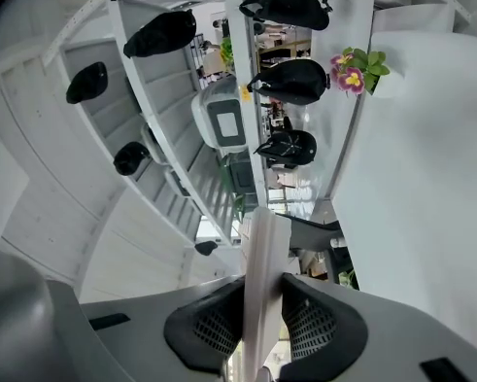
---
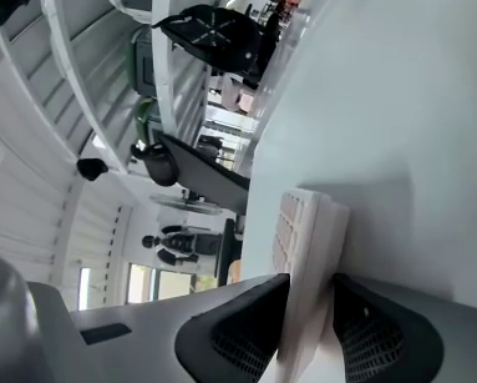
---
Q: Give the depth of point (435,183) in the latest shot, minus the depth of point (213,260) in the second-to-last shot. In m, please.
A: -3.97 m
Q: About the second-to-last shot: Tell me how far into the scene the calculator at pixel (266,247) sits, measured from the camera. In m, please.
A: about 0.09 m
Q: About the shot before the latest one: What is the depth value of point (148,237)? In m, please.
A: about 2.11 m
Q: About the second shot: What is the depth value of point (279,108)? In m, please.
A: about 0.36 m
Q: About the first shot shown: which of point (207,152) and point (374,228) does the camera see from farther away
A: point (207,152)
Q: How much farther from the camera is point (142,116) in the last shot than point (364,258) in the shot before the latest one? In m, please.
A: 0.62 m
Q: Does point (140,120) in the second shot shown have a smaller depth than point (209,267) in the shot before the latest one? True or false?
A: true
